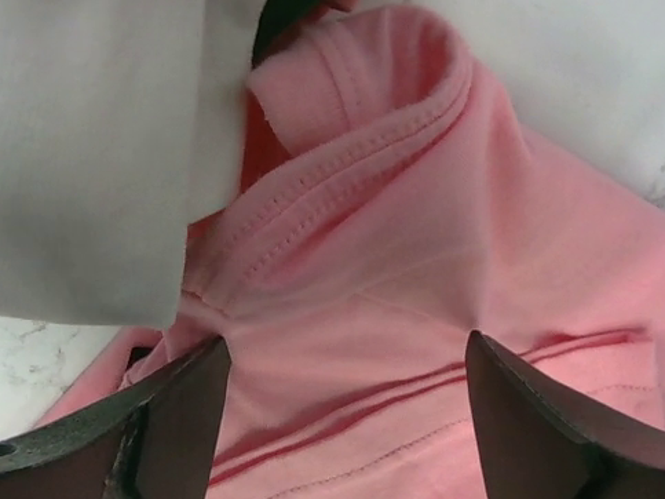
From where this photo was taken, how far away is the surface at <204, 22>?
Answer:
The distance from the camera to the surface at <204, 22> is 90 mm.
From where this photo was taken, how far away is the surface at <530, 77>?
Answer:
The distance from the camera to the surface at <530, 77> is 146 mm.
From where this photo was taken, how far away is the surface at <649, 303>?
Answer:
The distance from the camera to the surface at <649, 303> is 163 mm.
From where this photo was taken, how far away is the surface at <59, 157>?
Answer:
The distance from the camera to the surface at <59, 157> is 77 mm.
